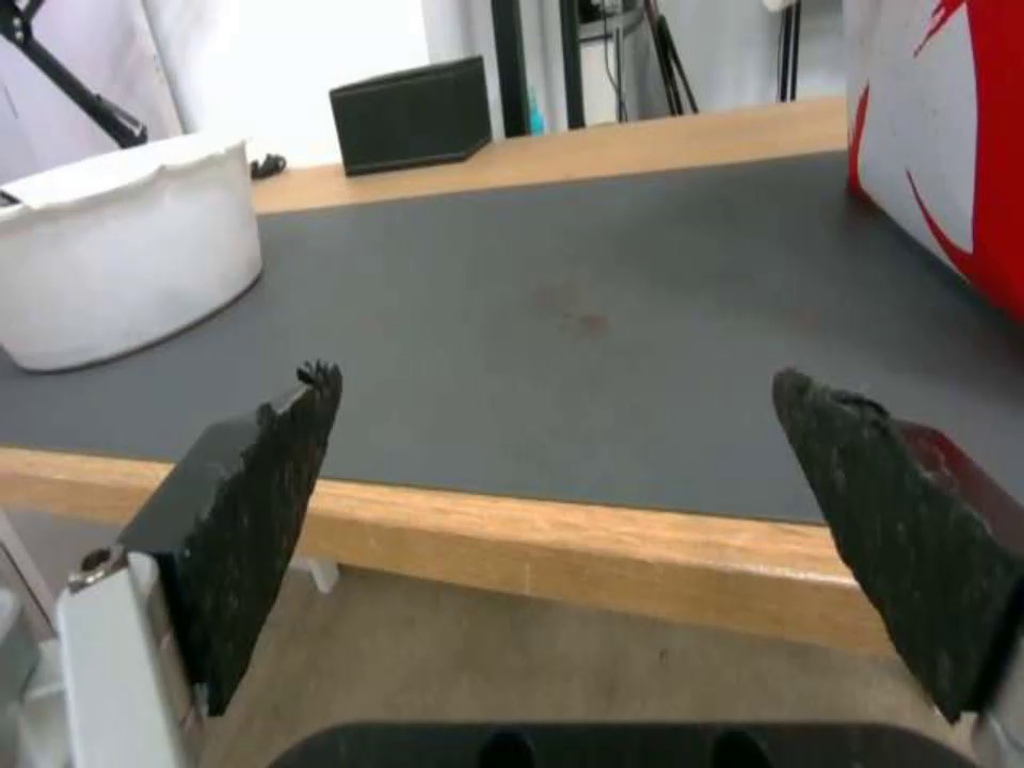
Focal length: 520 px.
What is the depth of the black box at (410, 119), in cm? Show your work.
True size ≈ 22.6 cm
Edges: (338, 134), (488, 104)
Apparent size = √((488 − 338)² + (134 − 104)²) = 153 px
Depth = focal length × true size ÷ apparent size = 520 × 22.6 ÷ 153 = 76.8 cm
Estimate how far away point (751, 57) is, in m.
2.574
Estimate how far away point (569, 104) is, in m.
1.448
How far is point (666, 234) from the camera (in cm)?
40.2
